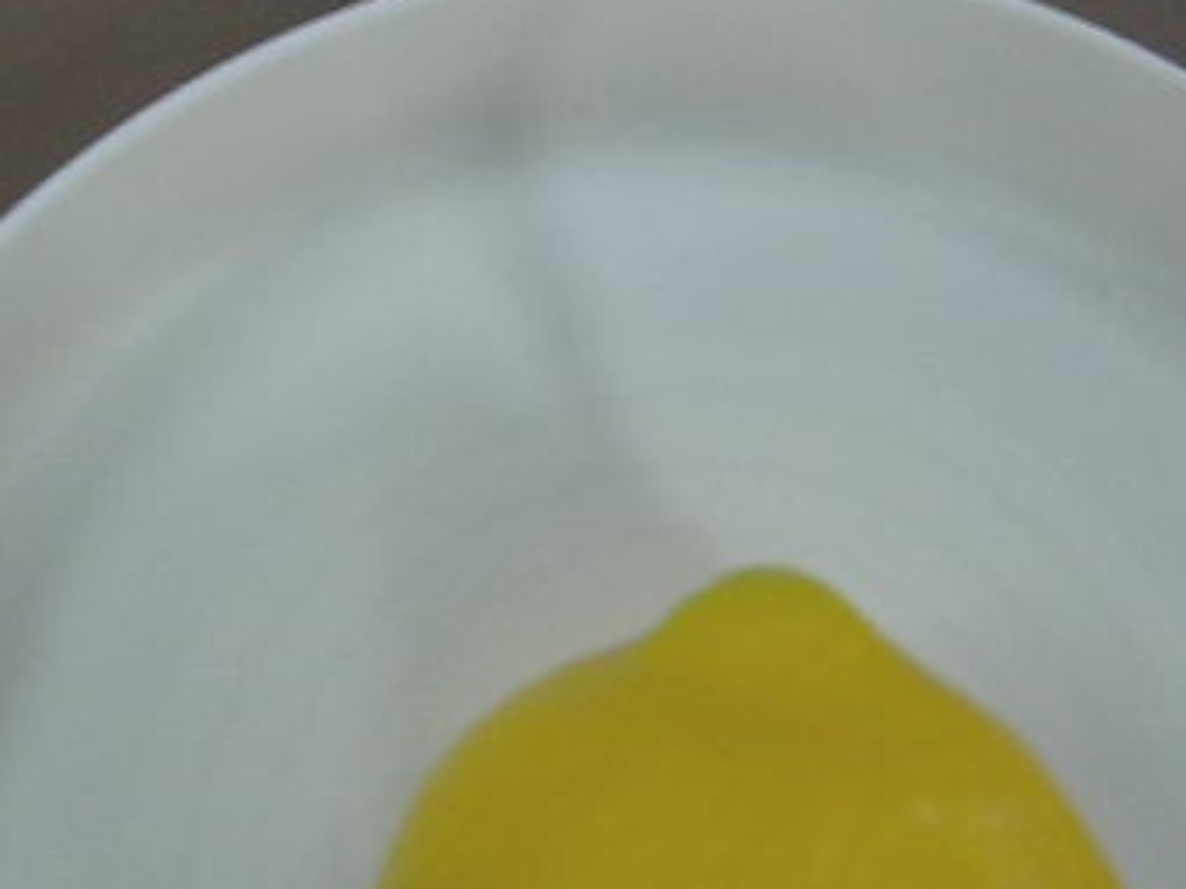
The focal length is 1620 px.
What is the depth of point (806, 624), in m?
0.16
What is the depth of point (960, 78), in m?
0.17
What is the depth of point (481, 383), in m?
0.17
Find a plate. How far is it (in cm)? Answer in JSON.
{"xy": [190, 449], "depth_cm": 16.0}
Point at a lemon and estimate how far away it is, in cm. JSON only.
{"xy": [764, 869], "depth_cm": 13.8}
